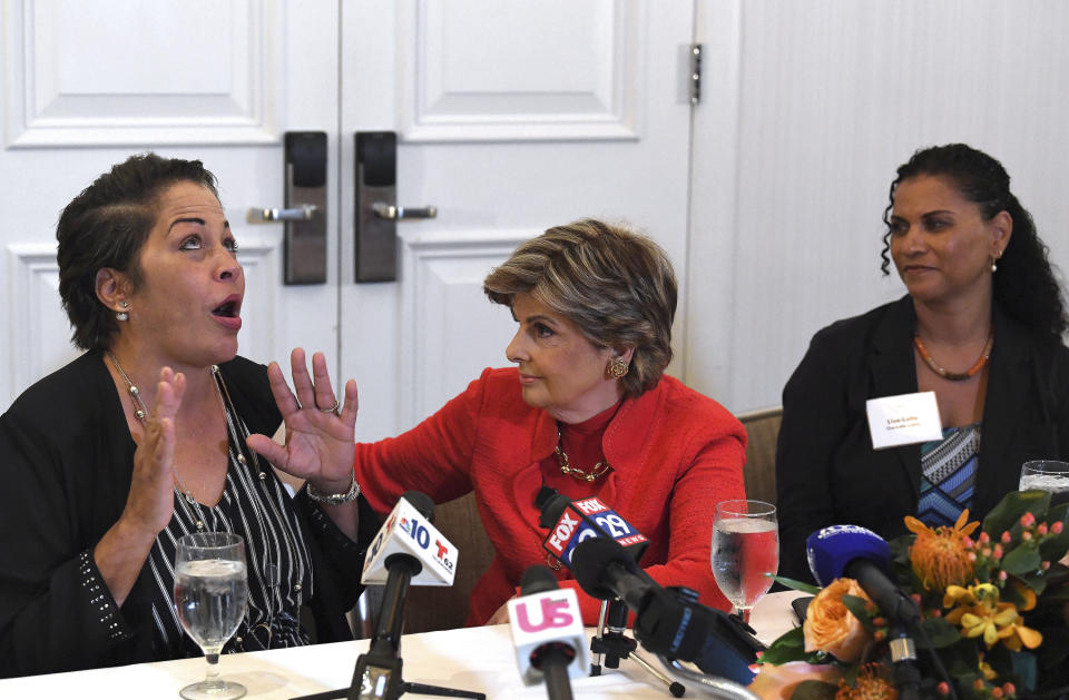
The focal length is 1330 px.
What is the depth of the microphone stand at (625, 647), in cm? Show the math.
Opposite edges: (591, 664), (685, 689)
True size ≈ 13.0 cm
Size in pixels = sqrt((685 - 591)^2 + (689 - 664)^2) = 97 px
Distance from the camera = focal length * true size / size in pixels = 1330 * 13.0 / 97 = 178.2 cm
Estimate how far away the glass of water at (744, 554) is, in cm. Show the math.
Opposite edges: (746, 499), (746, 622)
True size ≈ 16.2 cm
Size in pixels = 622 - 499 = 123 px
Distance from the camera = focal length * true size / size in pixels = 1330 * 16.2 / 123 = 175.2 cm
